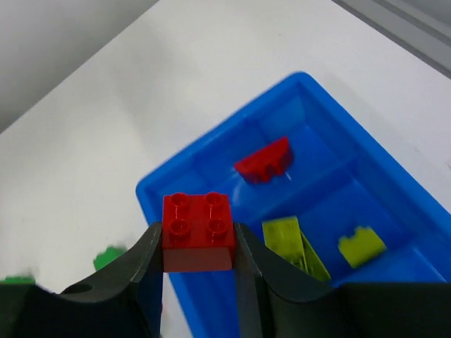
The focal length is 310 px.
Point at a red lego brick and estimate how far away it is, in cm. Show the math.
Location: (197, 224)
Edge pixels: (197, 195), (199, 271)
Size in pixels = √((199 - 197)² + (271 - 195)²) = 76 px
Physical size ≈ 3.5 cm
Depth = focal length × physical size / size in pixels = 310 × 3.5 / 76 = 14.3 cm
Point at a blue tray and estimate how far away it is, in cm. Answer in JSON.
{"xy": [345, 184], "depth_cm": 30.4}
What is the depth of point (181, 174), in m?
0.32
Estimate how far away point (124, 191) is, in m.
0.43
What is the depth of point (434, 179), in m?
0.28
